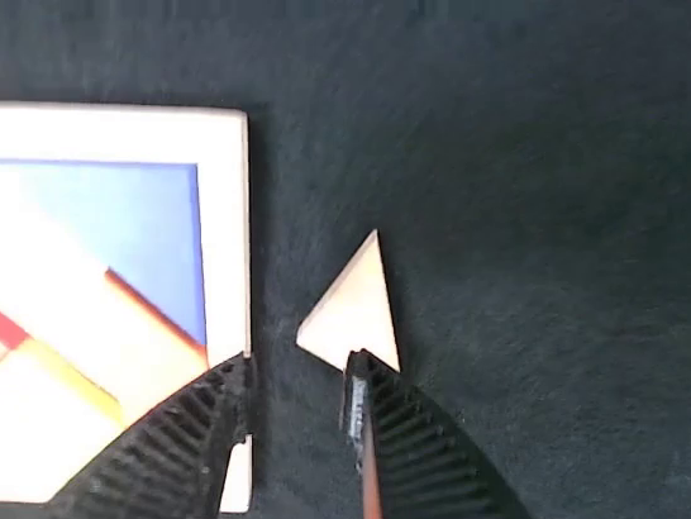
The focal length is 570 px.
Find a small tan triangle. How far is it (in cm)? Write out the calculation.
Pixel: (351, 319)
Opposite edges: (310, 313), (388, 300)
Apparent size = sqrt((388 - 310)^2 + (313 - 300)^2) = 79 px
True size ≈ 2.1 cm
Depth = focal length * true size / apparent size = 570 * 2.1 / 79 = 15.2 cm
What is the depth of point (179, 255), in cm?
14.2
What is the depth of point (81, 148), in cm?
13.0
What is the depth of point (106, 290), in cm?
14.8
